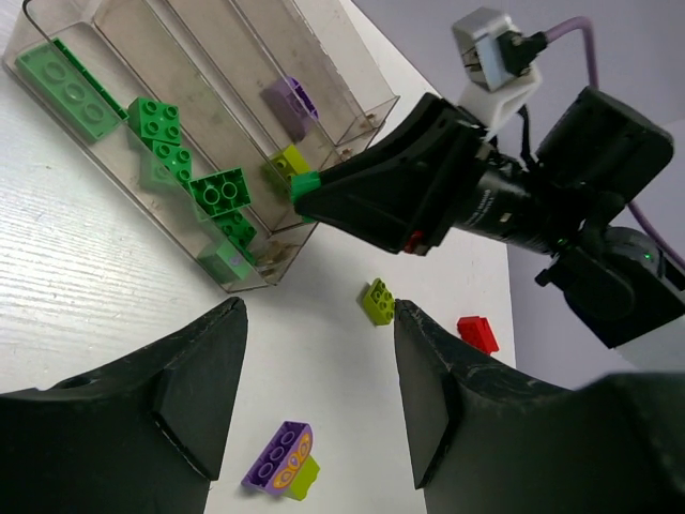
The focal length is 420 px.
Operator: If a robot mixed up left and right and fetched what it thought was the right one of the purple brick seen at (270, 475) and the green lego seen at (379, 302) in this image, which would it bring, the green lego seen at (379, 302) or the purple brick seen at (270, 475)?
Robot: The purple brick.
Operator: If this scene were split into depth-ordered layers for compositing, would the layer for the green lego seen at (379, 302) sit above the layer for the purple brick seen at (270, 475)?
Robot: No.
Operator: Suppose someone exchanges the positions of the purple brick seen at (270, 475) and the green lego seen at (379, 302); where would the green lego seen at (379, 302) sit relative to the purple brick seen at (270, 475) in the photo, left or right?
Robot: Left.
